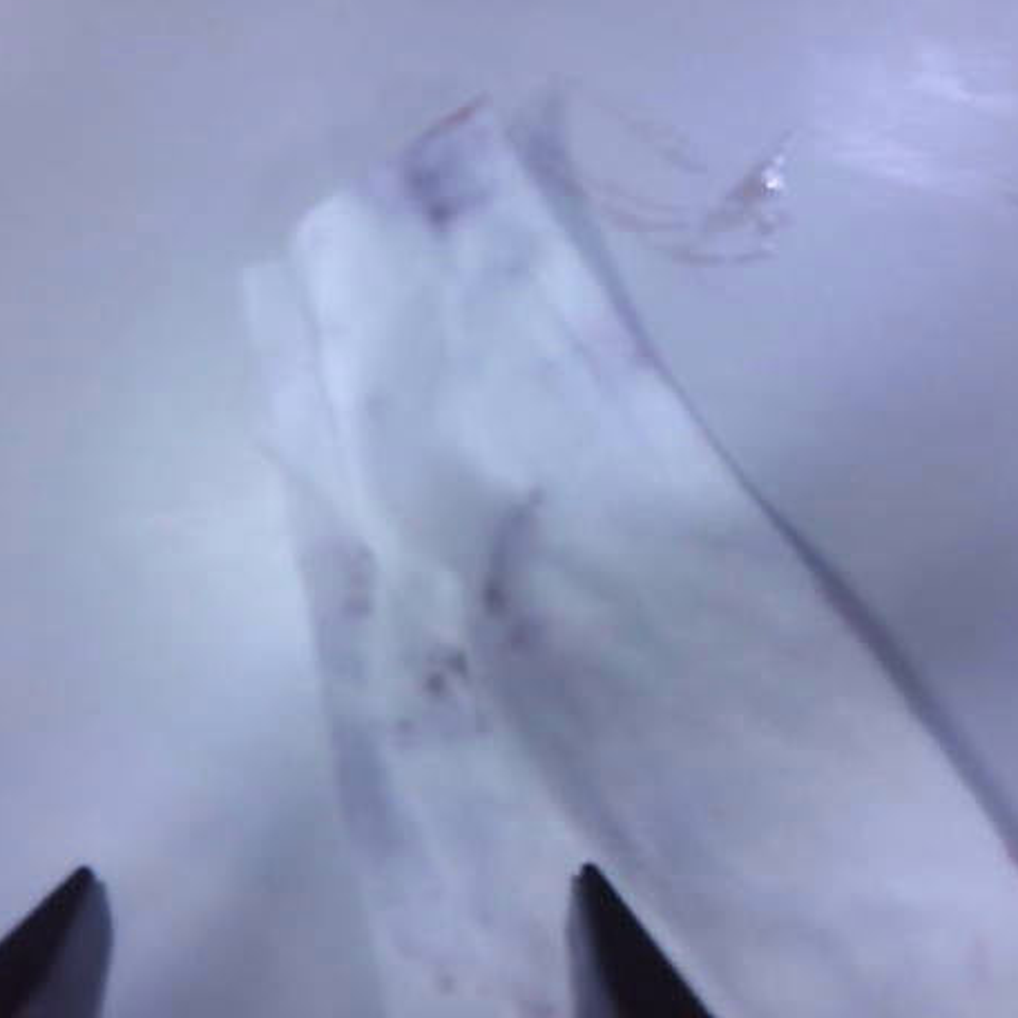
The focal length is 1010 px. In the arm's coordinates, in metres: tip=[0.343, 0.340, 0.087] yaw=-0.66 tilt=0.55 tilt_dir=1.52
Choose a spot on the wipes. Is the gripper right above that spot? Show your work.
Wipes: at (536, 619)
Spot straight below the gripper: (520, 684)
Error right in the picture ≈ 0.002 m
Error up in the picture ≈ 0.010 m
Picture right, in the arm's axes = (cos(yaw), sin(yaw)) = (cos(-0.66), sin(-0.66)) = (0.790, -0.613)
Picture up, in the arm's axes = (-sin(yaw), cos(yaw)) = (0.613, 0.790)
Move = error right × picture right + error up × picture up = 0.002 × (0.790, -0.613) + 0.010 × (0.613, 0.790) = (0.008, 0.007) m
New position = tip + move = (0.343, 0.340) + (0.008, 0.007) = (0.351, 0.347) m
Length of the move = √(0.008² + 0.007²) = 0.011 m
Lined up (within 0.02 m)? 0.011 < 0.02, so yes
